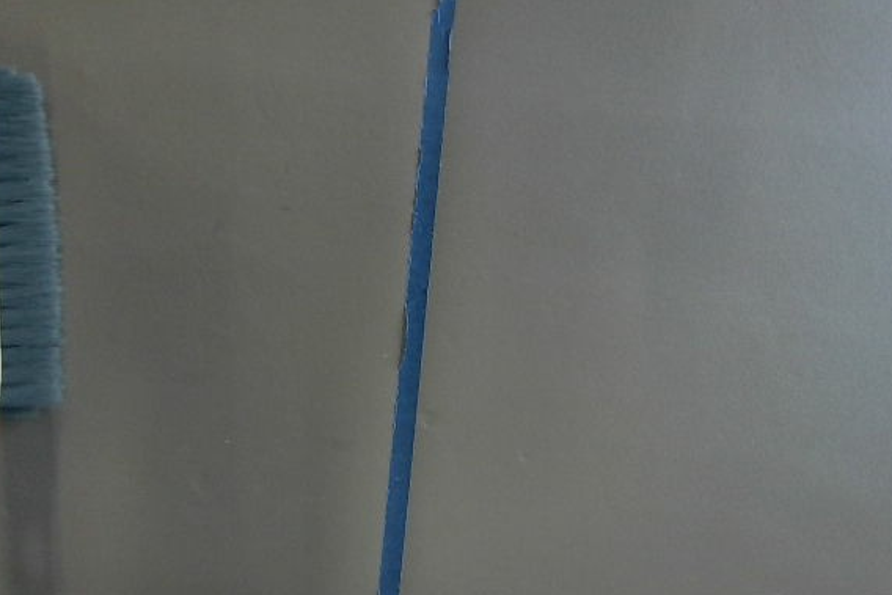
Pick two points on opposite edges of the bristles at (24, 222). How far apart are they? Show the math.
Physical size: about 14.9 cm
Opposite edges: (16, 71), (35, 410)
Size in pixels = sqrt((35 - 16)^2 + (410 - 71)^2) = 340 px
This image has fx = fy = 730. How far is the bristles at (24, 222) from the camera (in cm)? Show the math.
Distance from the camera = focal length * physical size / size in pixels = 730 * 14.9 / 340 = 32.0 cm
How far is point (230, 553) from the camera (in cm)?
33.7
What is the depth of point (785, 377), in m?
0.338
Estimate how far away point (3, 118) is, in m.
0.313
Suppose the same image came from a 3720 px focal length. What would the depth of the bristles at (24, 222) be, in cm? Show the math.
Distance from the camera = focal length * physical size / size in pixels = 3720 * 14.9 / 340 = 163.0 cm
